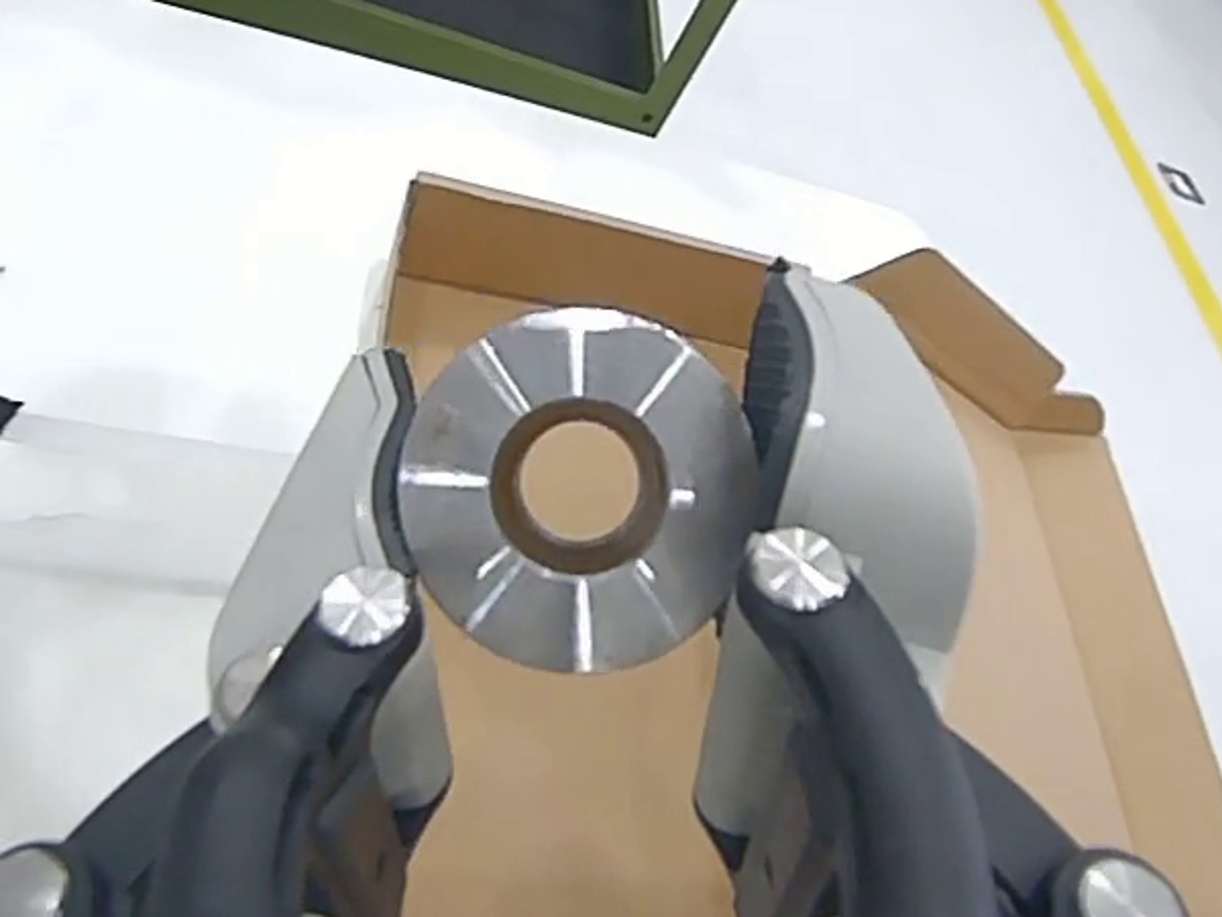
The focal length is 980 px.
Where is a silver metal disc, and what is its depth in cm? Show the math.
Pixel: (544, 600)
Endpoints: (523, 663), (628, 316)
Span in pixels = sqrt((628 - 523)^2 + (663 - 316)^2) = 363 px
Real span: about 4.2 cm
Distance = focal length * real span / span in pixels = 980 * 4.2 / 363 = 11.3 cm
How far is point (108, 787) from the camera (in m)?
0.333
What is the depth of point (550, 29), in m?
0.975
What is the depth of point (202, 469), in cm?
31.4
